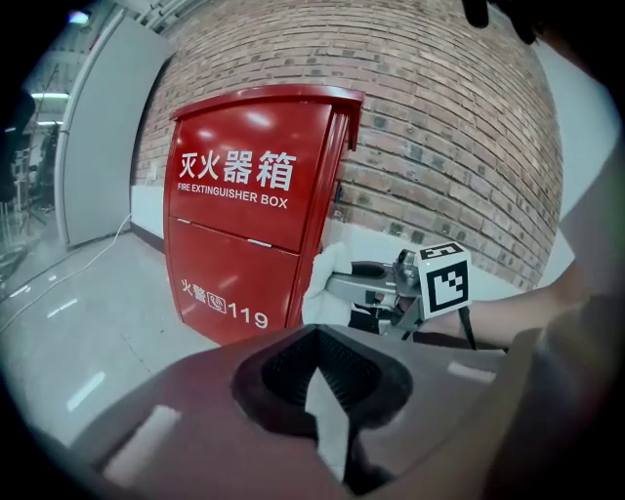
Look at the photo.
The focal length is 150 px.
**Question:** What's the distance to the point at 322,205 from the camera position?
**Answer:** ~6.7 inches

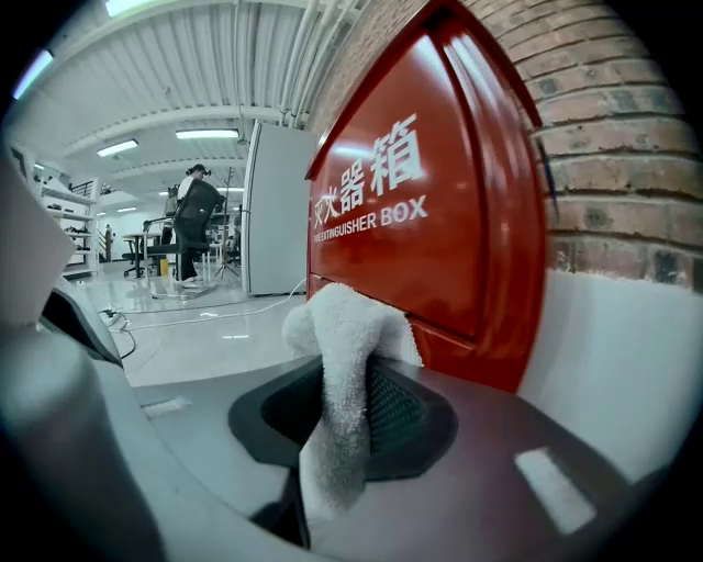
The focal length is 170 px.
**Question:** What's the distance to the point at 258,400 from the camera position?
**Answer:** ~1.9 inches

